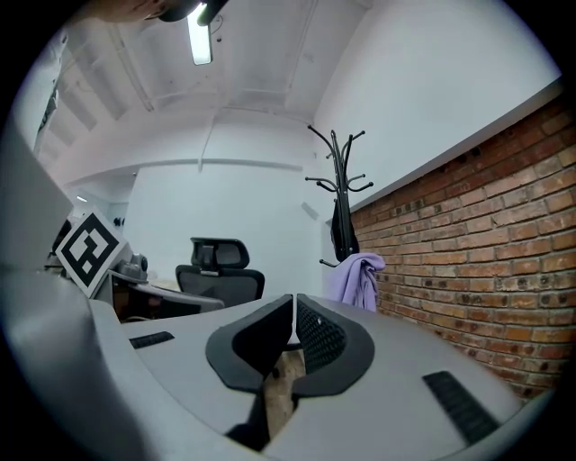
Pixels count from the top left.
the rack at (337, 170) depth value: 0.59 metres
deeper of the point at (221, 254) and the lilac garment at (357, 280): the point at (221, 254)
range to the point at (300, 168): 1.60 metres
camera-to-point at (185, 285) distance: 0.60 metres
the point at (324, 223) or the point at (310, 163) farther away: the point at (310, 163)
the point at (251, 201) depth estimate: 1.41 metres
